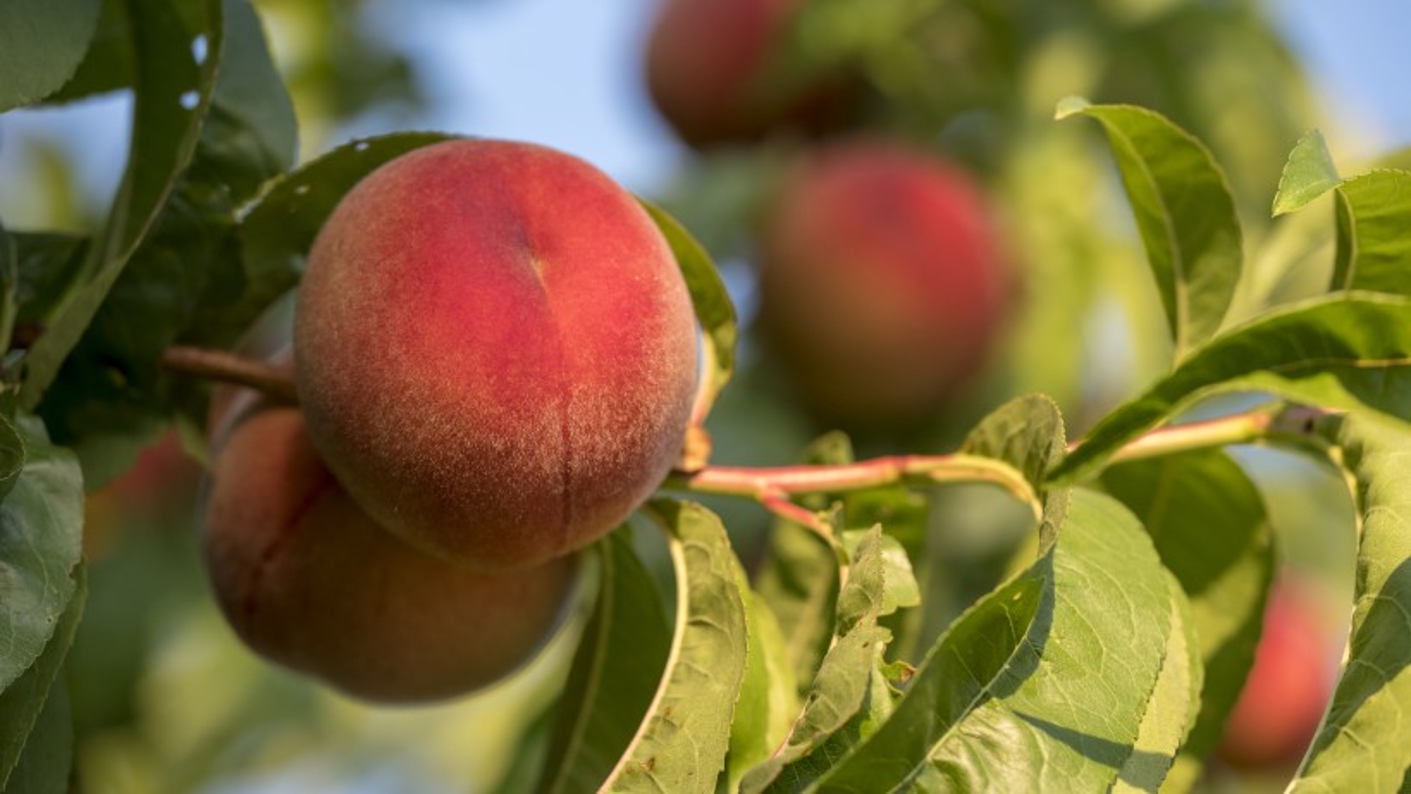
gripper opening for the ripe peach at pixel <494, 350> = 7 centimeters
measured depth of the twig at pixel <231, 371> = 45 centimeters
the twig at pixel <231, 371> → the ripe peach at pixel <494, 350> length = 7 centimeters
